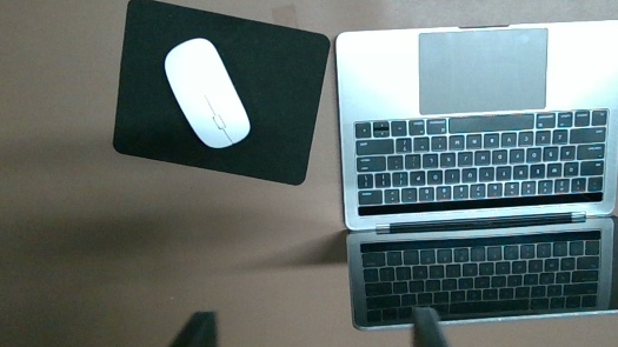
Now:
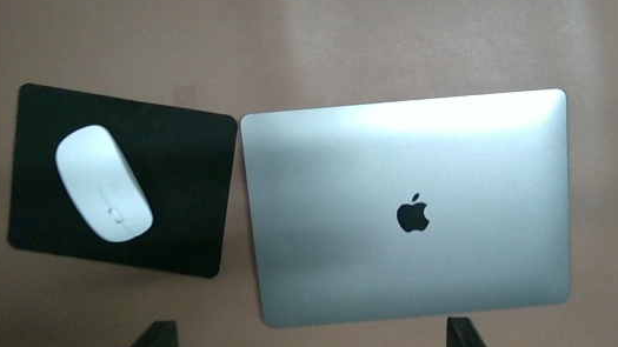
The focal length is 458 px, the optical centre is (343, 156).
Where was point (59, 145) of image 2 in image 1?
[167, 55]
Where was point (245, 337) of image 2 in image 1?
[326, 239]
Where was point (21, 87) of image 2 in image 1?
[130, 1]
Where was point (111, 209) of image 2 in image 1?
[214, 116]
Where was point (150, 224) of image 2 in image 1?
[247, 132]
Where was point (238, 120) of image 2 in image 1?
[332, 38]
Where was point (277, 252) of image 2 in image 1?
[360, 161]
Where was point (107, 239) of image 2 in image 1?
[209, 145]
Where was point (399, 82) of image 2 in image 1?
[479, 9]
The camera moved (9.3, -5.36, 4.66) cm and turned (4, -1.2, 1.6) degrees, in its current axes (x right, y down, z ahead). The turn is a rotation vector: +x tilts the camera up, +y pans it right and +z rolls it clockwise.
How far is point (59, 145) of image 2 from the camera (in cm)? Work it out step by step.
Same point in image 1: (167, 55)
Lens distortion: small
With the camera's turn undone = (167, 55) rotated by (-4, 1.2, -1.6) degrees = (178, 93)
Parallax in x = 178 - 59 = 119 px
Pixels from centre = 178 - 343 = -165 px
Depth = (focal length * move right - pixels from centre * move ahead) / parallax = (458 * 9.3 - (-165) * 4.66) / 119 = (4259.4 - (-768.9)) / 119 = 5028.3 / 119 = 42.3 cm
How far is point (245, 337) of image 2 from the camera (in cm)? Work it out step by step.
Same point in image 1: (326, 239)
Lens distortion: small
With the camera's turn undone = (326, 239) rotated by (-4, 1.2, -1.6) degrees = (338, 273)
Parallax in x = 338 - 245 = 93 px
Pixels from centre = 338 - 343 = -5 px
Depth = (focal length * move right - pixels from centre * move ahead) / parallax = (458 * 9.3 - (-5) * 4.66) / 93 = (4259.4 - (-23.3)) / 93 = 4282.7 / 93 = 46.1 cm
